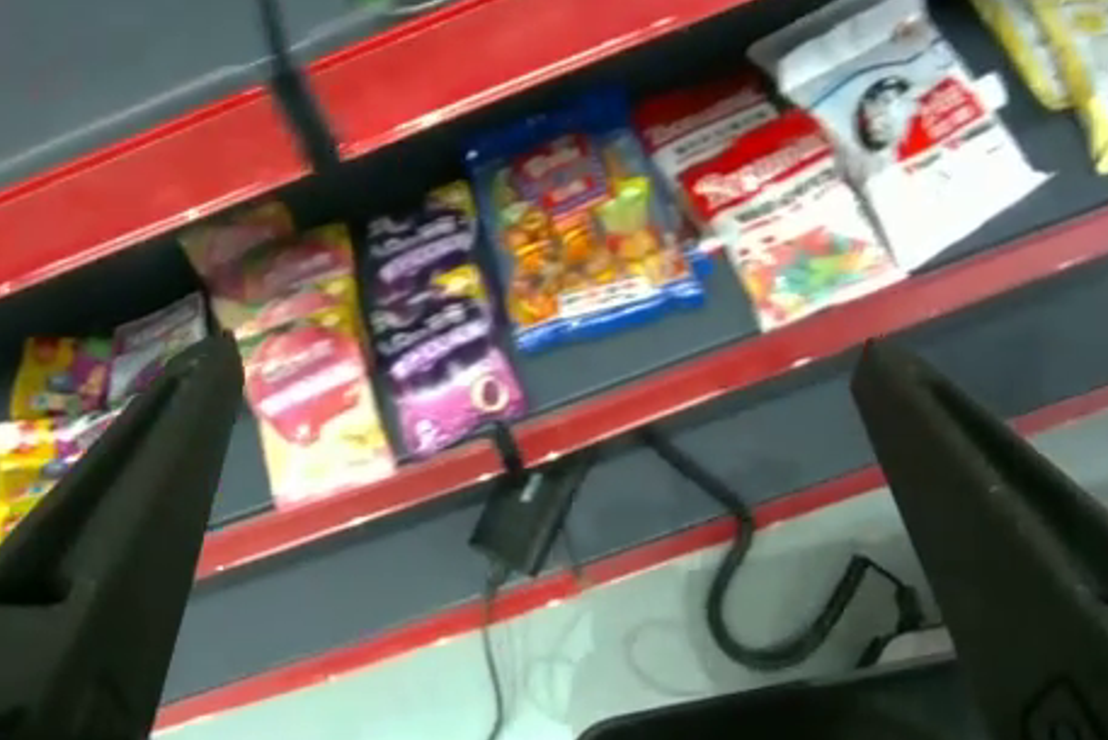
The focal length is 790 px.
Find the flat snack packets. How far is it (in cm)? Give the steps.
Location: (447, 338)
Opposite edges: (370, 338), (496, 304)
Size in the image = √((496 − 370)² + (338 − 304)²) = 131 px
Real size ≈ 12.3 cm
Distance = focal length × real size / size in the image = 790 × 12.3 / 131 = 74.2 cm
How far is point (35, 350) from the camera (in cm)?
81.9
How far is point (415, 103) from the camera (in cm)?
32.5
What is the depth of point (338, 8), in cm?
31.6
